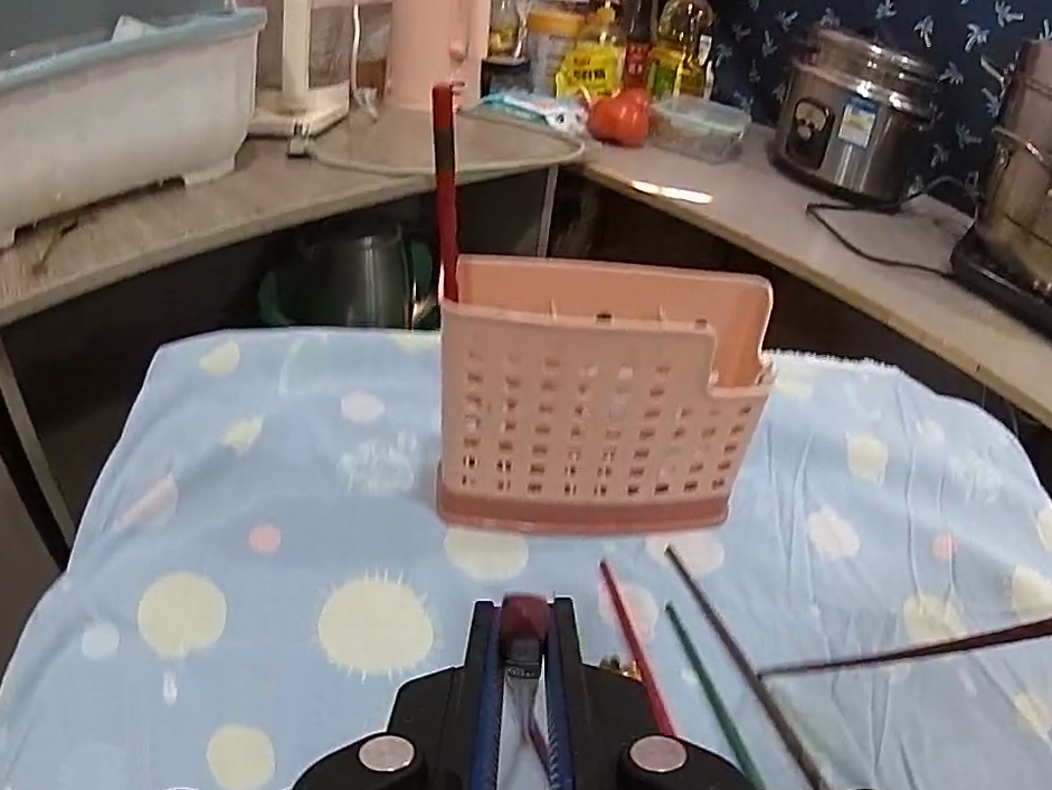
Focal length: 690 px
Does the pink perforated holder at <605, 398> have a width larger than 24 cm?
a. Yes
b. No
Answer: b
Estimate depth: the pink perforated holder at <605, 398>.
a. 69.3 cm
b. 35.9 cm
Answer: b
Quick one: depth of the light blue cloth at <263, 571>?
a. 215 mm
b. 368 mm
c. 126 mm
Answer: b
